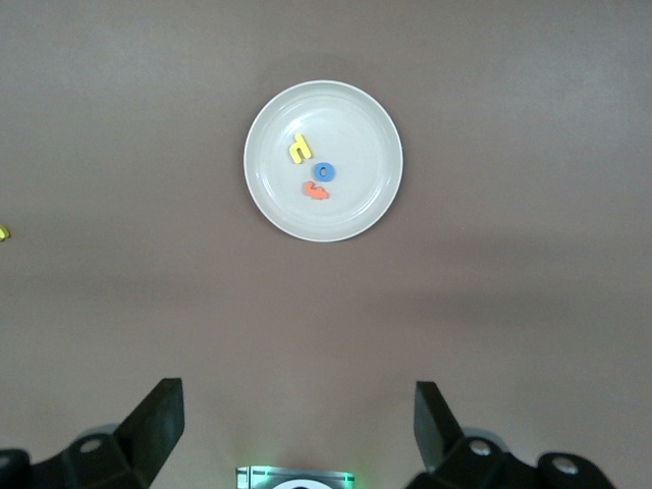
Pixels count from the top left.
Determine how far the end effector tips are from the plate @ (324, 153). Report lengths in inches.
About 15.2 inches from the plate @ (324, 153).
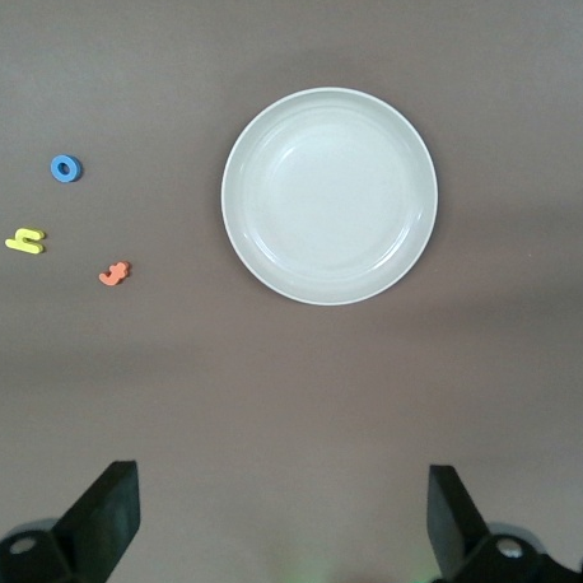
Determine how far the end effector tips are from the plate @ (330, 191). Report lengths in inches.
About 13.5 inches from the plate @ (330, 191).
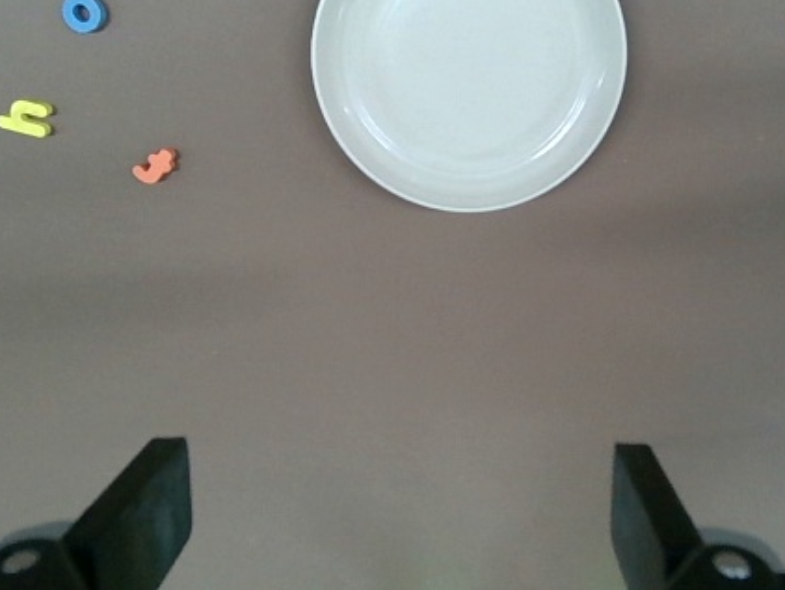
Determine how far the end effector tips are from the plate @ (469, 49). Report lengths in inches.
About 13.5 inches from the plate @ (469, 49).
